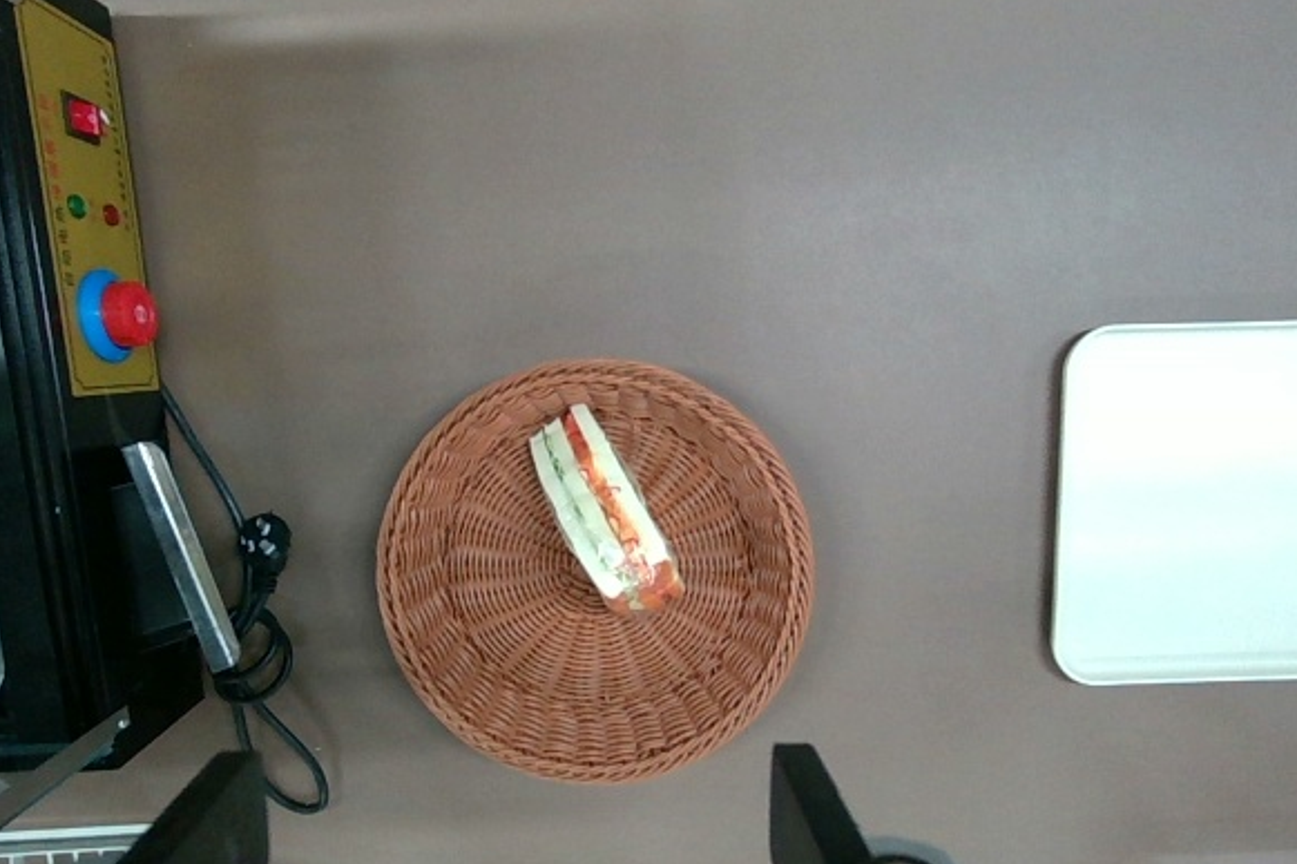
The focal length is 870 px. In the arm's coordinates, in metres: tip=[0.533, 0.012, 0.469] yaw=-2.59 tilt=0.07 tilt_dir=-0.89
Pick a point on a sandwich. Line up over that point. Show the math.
Sandwich: at (606, 507)
Where the gripper would land: (613, 496)
Gap right in the image: about -0.004 m
Gap up in the image: about -0.007 m
Image right, in the arm's axes = (cos(yaw), sin(yaw)) = (cos(-2.59), sin(-2.59)) = (-0.852, -0.524)
Image up, in the arm's axes = (-sin(yaw), cos(yaw)) = (0.524, -0.852)
Move = gap right * image right + gap up * image up = -0.004 * (-0.852, -0.524) + (-0.007) * (0.524, -0.852) = (0.000, 0.008) m
New position = tip + move = (0.533, 0.012) + (0.000, 0.008) = (0.533, 0.020) m
Length of the move = sqrt(0.000^2 + 0.008^2) = 0.008 m
Lined up before the move (within 0.02 m)? 0.008 < 0.02, so yes
